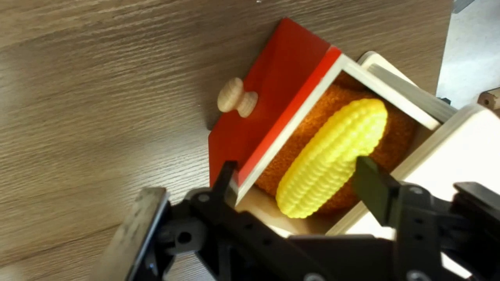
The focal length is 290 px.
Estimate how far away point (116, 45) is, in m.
0.200
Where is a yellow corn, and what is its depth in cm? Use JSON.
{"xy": [348, 137], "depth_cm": 16.1}
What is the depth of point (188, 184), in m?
0.283
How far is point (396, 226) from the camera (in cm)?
9.3
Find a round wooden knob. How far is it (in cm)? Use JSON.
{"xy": [238, 100], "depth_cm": 19.1}
